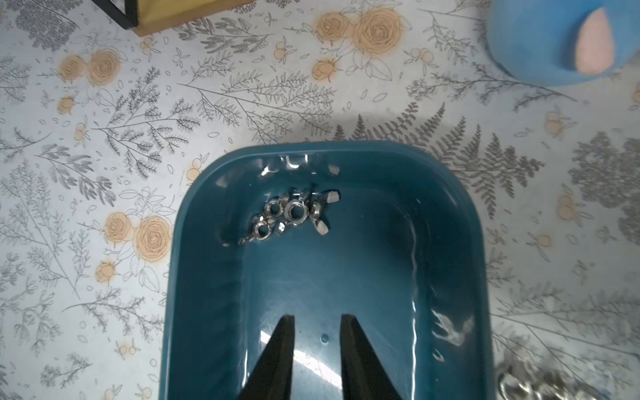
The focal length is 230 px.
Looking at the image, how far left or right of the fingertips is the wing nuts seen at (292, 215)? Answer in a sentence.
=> Lining my fingers up with the wing nuts seen at (292, 215) takes a sideways move of 21 mm left.
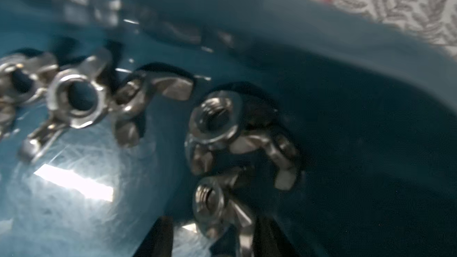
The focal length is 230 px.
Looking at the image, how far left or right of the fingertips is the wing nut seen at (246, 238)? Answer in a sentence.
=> Lining my fingers up with the wing nut seen at (246, 238) takes a sideways move of 12 mm right.
